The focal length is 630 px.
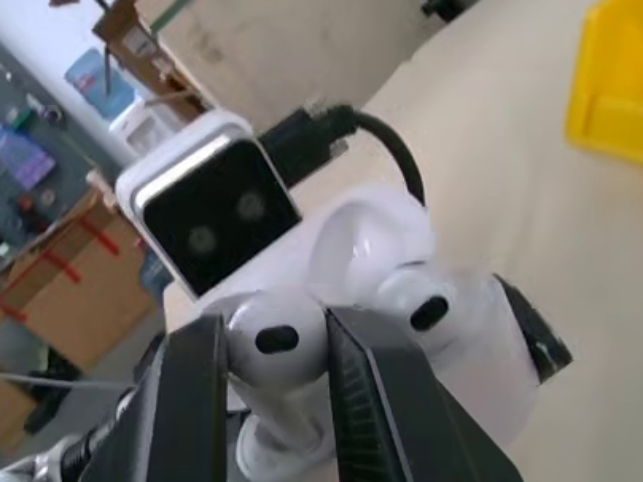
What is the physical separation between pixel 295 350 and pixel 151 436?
1.43 inches

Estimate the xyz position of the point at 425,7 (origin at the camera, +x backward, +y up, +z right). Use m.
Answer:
(-1.085, 0.383, 0.167)

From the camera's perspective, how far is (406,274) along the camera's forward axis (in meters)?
0.116

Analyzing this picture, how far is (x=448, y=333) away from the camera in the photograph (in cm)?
11.5

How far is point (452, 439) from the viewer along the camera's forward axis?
0.067 m

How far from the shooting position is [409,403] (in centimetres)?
7.0

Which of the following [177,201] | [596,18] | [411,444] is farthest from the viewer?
[596,18]

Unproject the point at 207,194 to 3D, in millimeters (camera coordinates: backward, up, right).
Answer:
(-188, 14, -34)

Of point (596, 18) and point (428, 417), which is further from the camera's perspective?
point (596, 18)

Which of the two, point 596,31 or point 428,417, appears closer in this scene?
point 428,417

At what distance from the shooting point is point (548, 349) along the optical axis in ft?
0.420

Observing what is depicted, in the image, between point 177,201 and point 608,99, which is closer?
point 177,201

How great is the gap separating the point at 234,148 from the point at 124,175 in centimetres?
3.7

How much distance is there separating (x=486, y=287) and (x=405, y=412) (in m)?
0.056

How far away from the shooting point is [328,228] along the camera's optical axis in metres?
0.120

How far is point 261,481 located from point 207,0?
97.8cm

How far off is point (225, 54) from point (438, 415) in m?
1.023

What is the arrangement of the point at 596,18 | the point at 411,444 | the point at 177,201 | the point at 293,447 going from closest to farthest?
the point at 411,444 < the point at 293,447 < the point at 177,201 < the point at 596,18

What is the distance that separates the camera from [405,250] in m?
0.119

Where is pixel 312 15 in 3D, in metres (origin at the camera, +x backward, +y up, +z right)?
(-1.044, 0.365, -0.017)

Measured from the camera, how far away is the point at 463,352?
116 millimetres

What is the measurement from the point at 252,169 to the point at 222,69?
0.892 metres

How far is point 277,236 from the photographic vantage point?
201 mm
